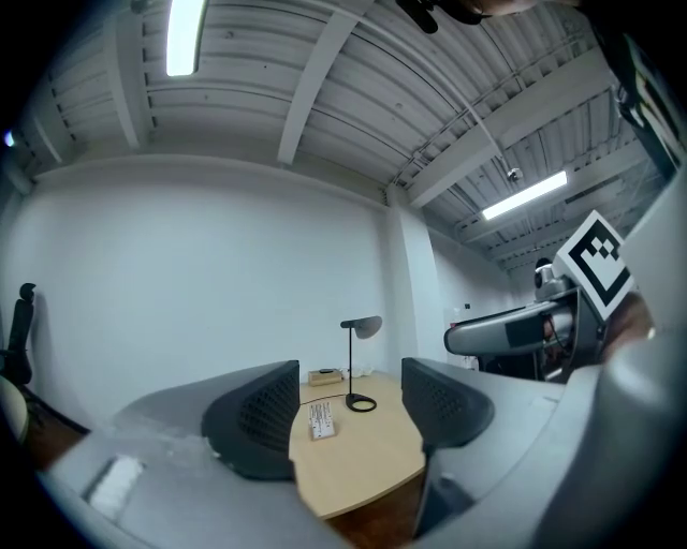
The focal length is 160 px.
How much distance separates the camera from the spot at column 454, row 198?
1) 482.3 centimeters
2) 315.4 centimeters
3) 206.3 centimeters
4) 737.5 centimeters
3) 206.3 centimeters
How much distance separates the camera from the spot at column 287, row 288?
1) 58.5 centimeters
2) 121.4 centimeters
2) 121.4 centimeters
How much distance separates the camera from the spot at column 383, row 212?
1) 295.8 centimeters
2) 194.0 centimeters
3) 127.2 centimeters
2) 194.0 centimeters
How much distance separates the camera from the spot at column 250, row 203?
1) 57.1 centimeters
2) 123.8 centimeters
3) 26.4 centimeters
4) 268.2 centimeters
2) 123.8 centimeters
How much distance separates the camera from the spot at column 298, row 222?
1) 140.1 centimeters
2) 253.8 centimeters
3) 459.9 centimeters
1) 140.1 centimeters
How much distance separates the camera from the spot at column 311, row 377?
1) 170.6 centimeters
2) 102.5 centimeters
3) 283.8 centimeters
2) 102.5 centimeters
